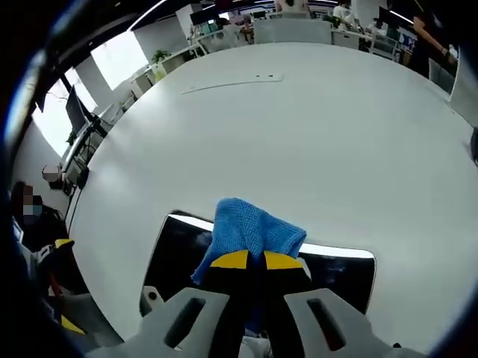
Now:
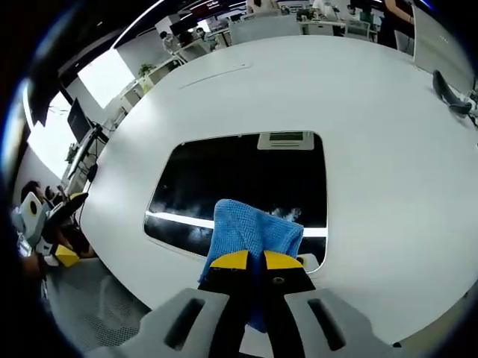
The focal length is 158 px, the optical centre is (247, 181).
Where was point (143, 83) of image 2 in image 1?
[156, 69]
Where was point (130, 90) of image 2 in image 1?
[141, 75]
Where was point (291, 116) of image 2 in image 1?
[350, 209]
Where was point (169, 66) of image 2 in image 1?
[185, 55]
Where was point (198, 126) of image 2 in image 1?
[209, 180]
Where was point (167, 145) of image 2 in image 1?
[164, 196]
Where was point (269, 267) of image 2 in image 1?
on the gripper
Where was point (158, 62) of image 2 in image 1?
[174, 49]
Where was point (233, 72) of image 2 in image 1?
[261, 85]
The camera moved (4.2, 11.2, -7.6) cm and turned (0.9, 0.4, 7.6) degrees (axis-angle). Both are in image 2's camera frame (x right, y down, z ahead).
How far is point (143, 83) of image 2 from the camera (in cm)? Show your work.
Same point in image 1: (156, 69)
Lens distortion: too large to triangulate
Depth by eye: about 275.6 cm
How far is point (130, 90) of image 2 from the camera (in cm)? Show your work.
Same point in image 1: (141, 75)
Lens distortion: too large to triangulate
Depth by eye: about 311.0 cm
